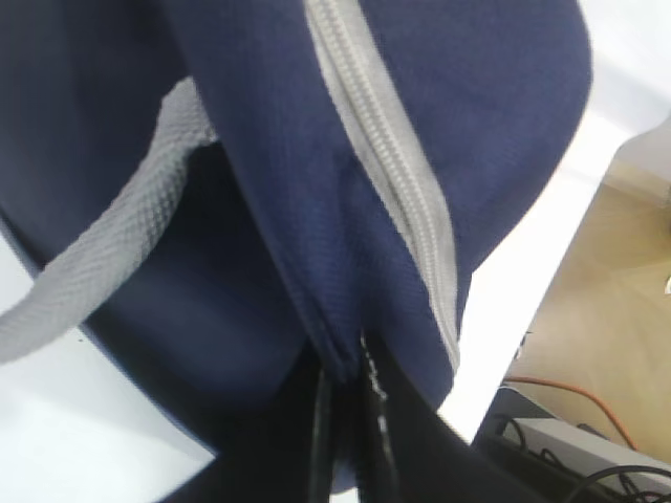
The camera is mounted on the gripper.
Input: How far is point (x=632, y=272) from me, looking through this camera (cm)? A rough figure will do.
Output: ~140 centimeters.
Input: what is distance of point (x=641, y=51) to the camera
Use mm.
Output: ~452 millimeters.
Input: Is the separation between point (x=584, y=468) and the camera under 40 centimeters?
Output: No.
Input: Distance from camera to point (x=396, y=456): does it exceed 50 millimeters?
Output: Yes.
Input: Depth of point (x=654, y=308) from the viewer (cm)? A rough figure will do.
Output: ~137 centimeters.
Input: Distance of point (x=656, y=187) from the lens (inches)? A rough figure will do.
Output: ~60 inches.
